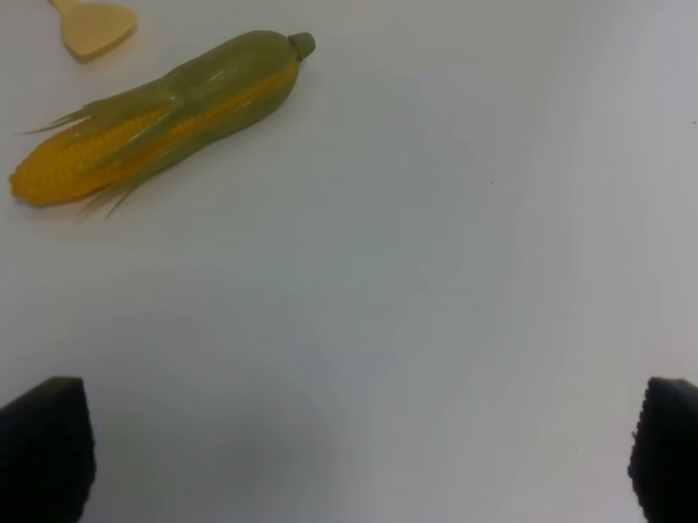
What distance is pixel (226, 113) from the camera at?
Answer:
I'd say 41.7 centimetres.
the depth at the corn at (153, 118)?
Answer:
Estimated at 39.6 centimetres.
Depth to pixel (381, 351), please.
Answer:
Depth: 37.1 centimetres.
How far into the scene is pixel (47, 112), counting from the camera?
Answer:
It's 44.1 centimetres away.
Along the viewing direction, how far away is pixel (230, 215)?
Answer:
Roughly 41.0 centimetres from the viewpoint.
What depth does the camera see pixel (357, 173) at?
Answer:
It's roughly 42.5 centimetres from the lens.
